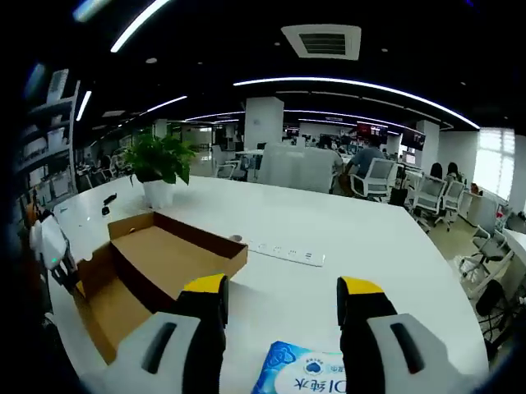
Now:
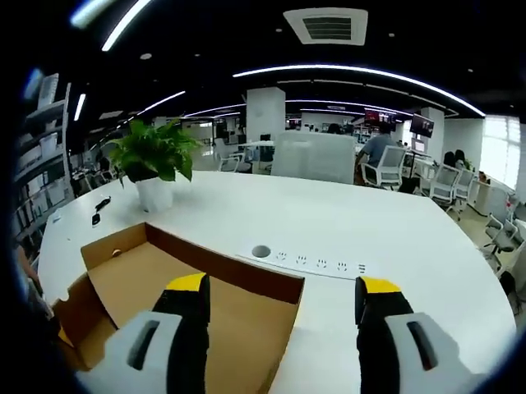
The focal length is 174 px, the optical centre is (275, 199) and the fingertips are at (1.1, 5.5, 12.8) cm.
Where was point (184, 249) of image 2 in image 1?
[186, 231]
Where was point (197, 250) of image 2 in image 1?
[198, 232]
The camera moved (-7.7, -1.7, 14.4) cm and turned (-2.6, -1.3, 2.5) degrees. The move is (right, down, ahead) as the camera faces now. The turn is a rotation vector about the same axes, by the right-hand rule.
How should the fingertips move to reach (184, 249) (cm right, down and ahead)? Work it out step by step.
Match in image 1: (186, 231)
Lens distortion: too large to triangulate
Estimated depth ~ 22.2 cm
Right of the camera ~ -13.4 cm
Down from the camera ~ 7.4 cm
From the fingertips = (right, down, depth) - fingertips = (-13.4, 7.4, 22.2) - (1.1, 5.5, 12.8) = (-14.5, 1.9, 9.4) cm
Between the fingers? no
